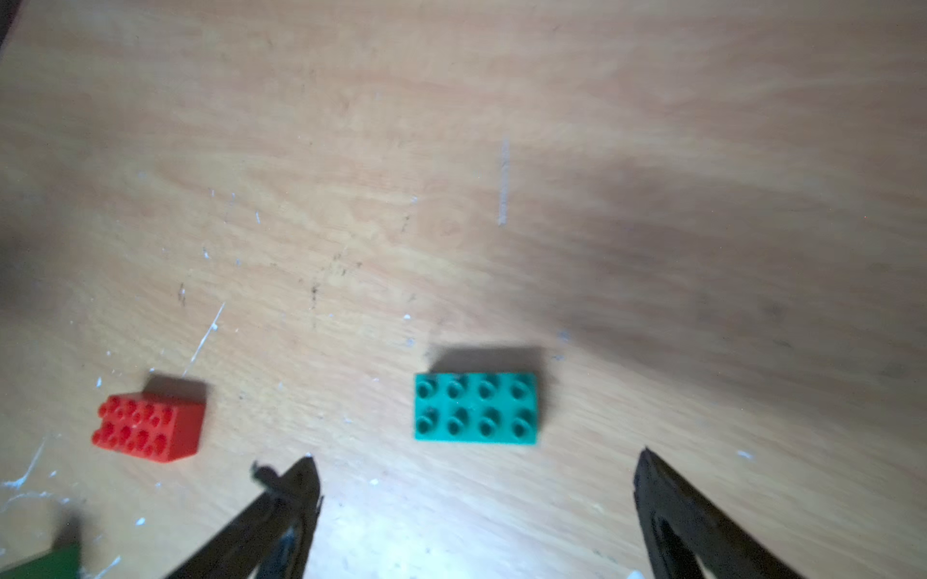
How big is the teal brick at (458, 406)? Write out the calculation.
Physical size ~ 6.3 cm
Edges: (414, 406), (539, 408)
Size in the image = sqrt((539 - 414)**2 + (408 - 406)**2) = 125 px
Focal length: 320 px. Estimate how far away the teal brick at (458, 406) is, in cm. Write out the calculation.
Distance = focal length * physical size / size in the image = 320 * 6.3 / 125 = 16.1 cm
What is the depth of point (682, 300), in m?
0.163
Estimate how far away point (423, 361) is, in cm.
18.9
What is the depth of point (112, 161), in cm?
29.6
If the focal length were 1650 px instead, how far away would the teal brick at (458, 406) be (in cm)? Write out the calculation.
Distance = focal length * physical size / size in the image = 1650 * 6.3 / 125 = 83.2 cm
